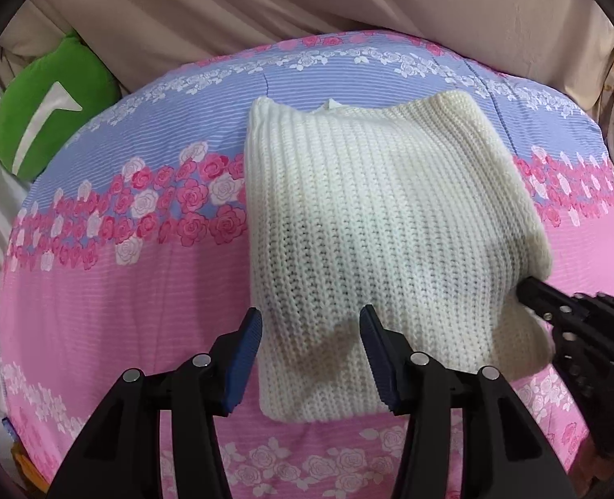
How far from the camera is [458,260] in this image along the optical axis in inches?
4.85

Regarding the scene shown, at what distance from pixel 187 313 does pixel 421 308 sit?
0.528 ft

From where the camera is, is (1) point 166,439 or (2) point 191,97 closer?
(1) point 166,439

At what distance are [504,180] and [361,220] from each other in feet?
0.374

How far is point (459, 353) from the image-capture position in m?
0.118

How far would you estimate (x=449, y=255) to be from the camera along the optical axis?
0.124 meters

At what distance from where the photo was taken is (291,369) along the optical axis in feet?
0.418

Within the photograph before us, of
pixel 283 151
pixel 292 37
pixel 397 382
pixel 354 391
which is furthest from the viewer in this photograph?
pixel 292 37

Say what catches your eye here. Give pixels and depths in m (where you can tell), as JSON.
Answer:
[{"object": "folded cream sweater", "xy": [374, 242], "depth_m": 0.126}, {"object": "bed", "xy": [118, 308], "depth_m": 0.173}, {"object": "green cushion", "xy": [49, 116]}]

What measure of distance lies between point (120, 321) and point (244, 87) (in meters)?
0.276

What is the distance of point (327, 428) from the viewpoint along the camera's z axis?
0.145 meters

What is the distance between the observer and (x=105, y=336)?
16.1cm

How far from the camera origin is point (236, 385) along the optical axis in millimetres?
72

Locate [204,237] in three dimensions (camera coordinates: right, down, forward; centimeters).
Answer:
(-8.5, -1.0, 19.6)

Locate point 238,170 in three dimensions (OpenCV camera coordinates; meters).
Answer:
(-0.063, -0.072, 0.215)

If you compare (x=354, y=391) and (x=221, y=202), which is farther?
(x=221, y=202)

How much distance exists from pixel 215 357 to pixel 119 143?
0.316 metres

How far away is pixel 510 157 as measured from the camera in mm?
136
